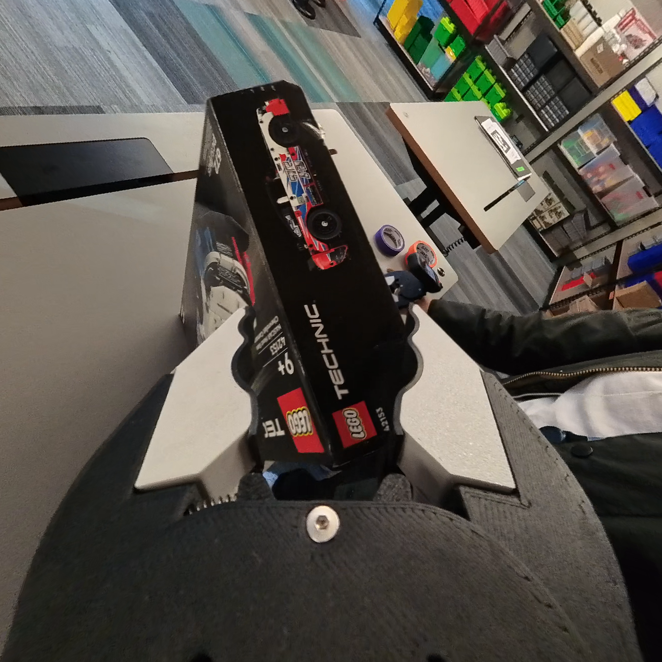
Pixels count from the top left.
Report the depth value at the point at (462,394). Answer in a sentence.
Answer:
In camera coordinates, the point at (462,394) has a depth of 8.1 cm.
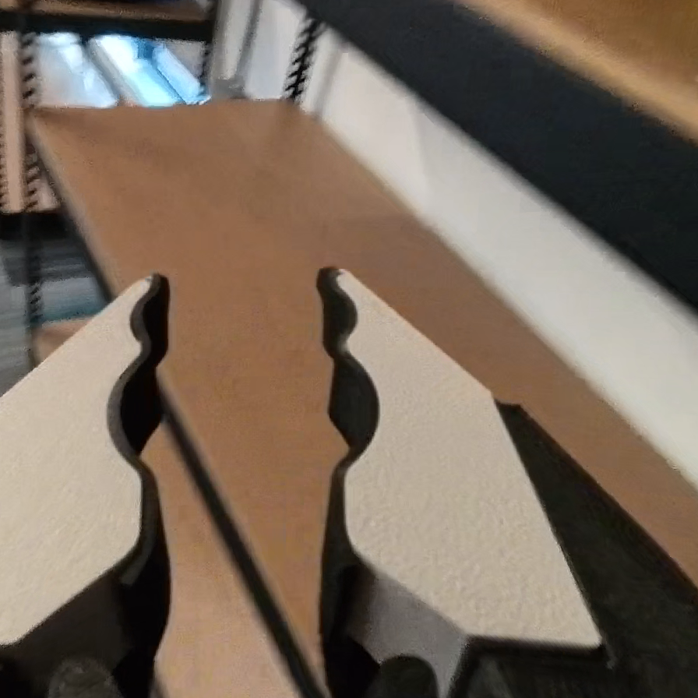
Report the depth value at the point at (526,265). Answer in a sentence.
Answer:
In camera coordinates, the point at (526,265) has a depth of 108.7 cm.
